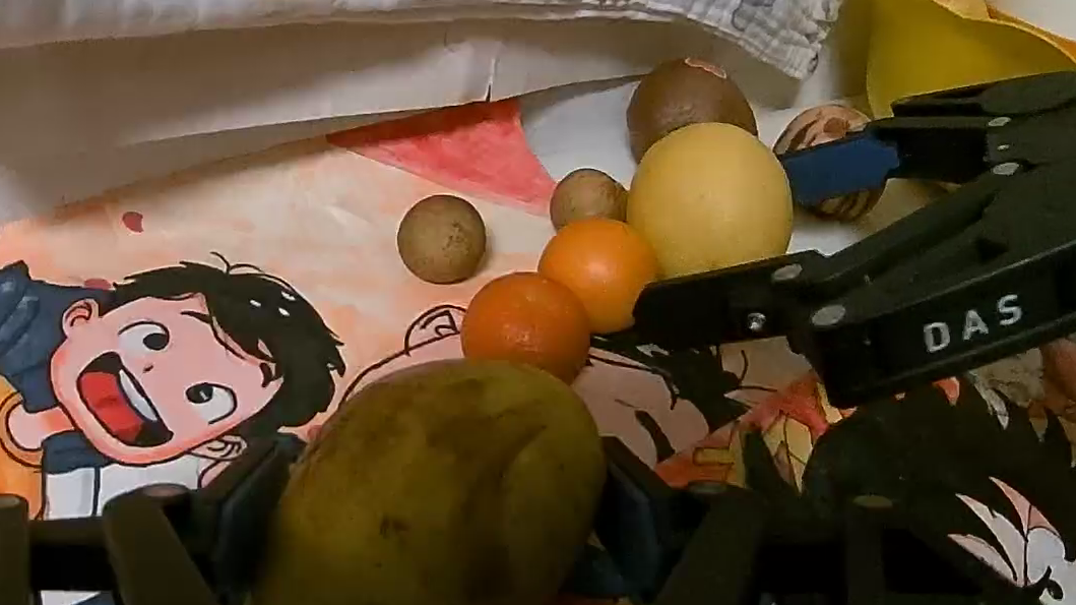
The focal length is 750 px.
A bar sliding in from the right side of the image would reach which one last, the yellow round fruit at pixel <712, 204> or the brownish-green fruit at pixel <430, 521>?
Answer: The brownish-green fruit
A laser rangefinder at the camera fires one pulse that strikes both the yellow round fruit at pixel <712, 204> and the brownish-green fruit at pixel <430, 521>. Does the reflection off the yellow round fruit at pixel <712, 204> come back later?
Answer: Yes
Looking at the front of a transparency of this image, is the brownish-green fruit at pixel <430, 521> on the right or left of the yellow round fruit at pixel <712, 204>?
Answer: Left
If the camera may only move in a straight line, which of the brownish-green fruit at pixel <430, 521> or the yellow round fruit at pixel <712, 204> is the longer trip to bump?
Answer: The yellow round fruit
